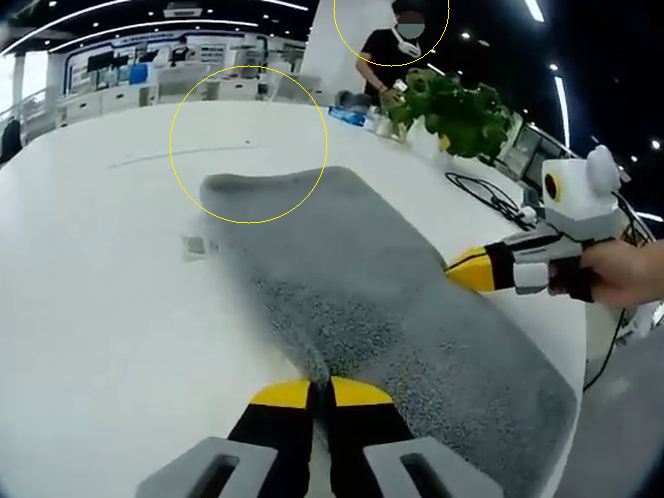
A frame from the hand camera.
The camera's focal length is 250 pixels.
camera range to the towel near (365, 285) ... 16cm
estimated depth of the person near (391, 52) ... 117cm
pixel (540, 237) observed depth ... 18cm
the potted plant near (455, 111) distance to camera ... 53cm
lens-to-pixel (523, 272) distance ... 16cm
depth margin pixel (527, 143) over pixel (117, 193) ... 445cm
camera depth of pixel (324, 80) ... 283cm
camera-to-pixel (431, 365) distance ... 13cm
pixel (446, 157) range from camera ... 65cm
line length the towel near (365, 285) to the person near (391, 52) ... 162cm
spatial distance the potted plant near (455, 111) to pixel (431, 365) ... 64cm
